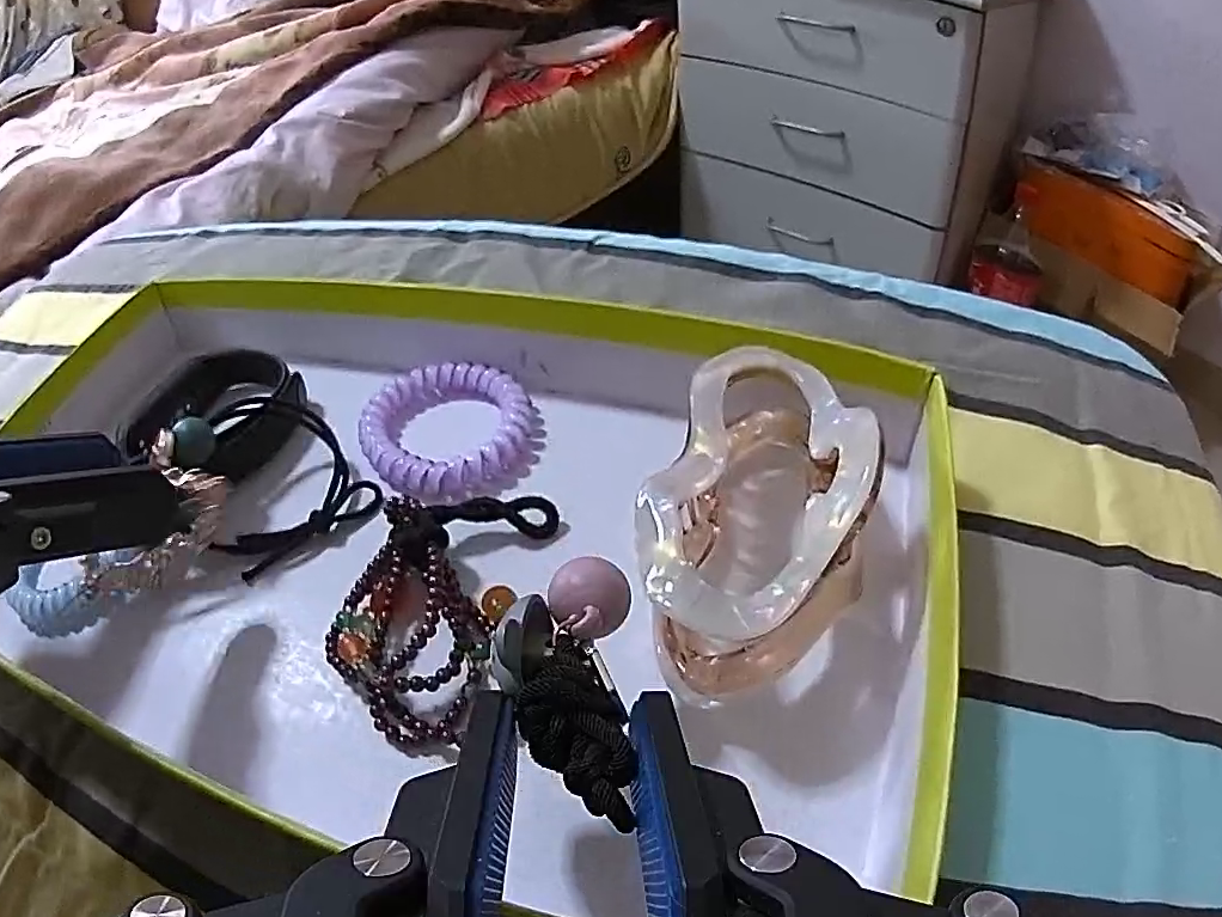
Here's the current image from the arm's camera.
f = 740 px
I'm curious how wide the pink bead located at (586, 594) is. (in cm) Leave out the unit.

1.5

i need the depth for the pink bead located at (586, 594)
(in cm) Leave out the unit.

12.7

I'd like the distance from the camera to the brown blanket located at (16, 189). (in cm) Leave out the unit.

58.0

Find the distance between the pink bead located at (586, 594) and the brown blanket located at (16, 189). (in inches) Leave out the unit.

33.7

